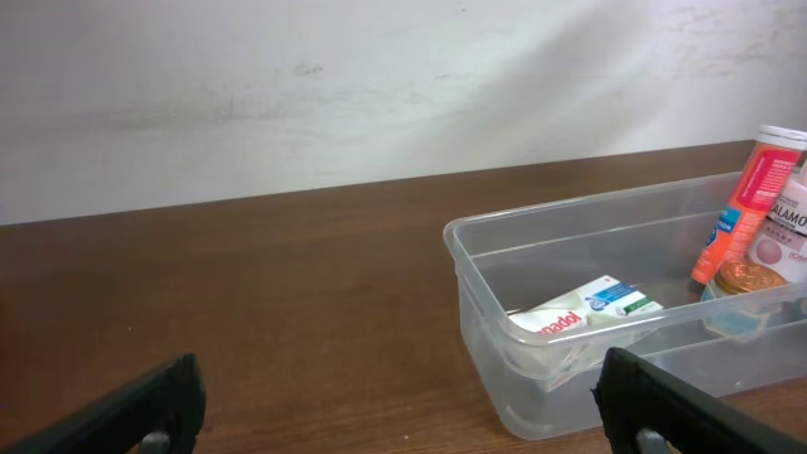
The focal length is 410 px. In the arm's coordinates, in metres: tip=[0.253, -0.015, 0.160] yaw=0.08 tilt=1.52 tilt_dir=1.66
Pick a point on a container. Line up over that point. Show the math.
Container: at (486, 320)
Going straight down, the gripper lands: below the picture
Offset right in the picture ≈ 0.039 m
Offset up in the picture ≈ 0.101 m
Picture right, in the arm's axes = (cos(yaw), sin(yaw)) = (cos(0.08), sin(0.08)) = (0.997, 0.080)
Picture up, in the arm's axes = (-sin(yaw), cos(yaw)) = (-0.080, 0.997)
Move = offset right × picture right + offset up × picture up = 0.039 × (0.997, 0.080) + 0.101 × (-0.080, 0.997) = (0.031, 0.104) m
Goal = tip + move = (0.253, -0.015) + (0.031, 0.104) = (0.284, 0.089) m
Length of the move = √(0.031² + 0.104²) = 0.109 m
Lined up before moving (within 0.02 m)? 0.109 ≥ 0.02, so no
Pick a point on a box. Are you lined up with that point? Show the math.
Box: at (583, 313)
Going straight down, the gripper lands: below the picture
Offset right in the picture ≈ 0.125 m
Offset up in the picture ≈ 0.173 m
Picture right, in the arm's axes = (cos(yaw), sin(yaw)) = (cos(0.08), sin(0.08)) = (0.997, 0.080)
Picture up, in the arm's axes = (-sin(yaw), cos(yaw)) = (-0.080, 0.997)
Move = offset right × picture right + offset up × picture up = 0.125 × (0.997, 0.080) + 0.173 × (-0.080, 0.997) = (0.111, 0.182) m
Goal = tip + move = (0.253, -0.015) + (0.111, 0.182) = (0.364, 0.167) m
Length of the move = √(0.111² + 0.182²) = 0.213 m
Lined up (within 0.02 m)? 0.213 ≥ 0.02, so no
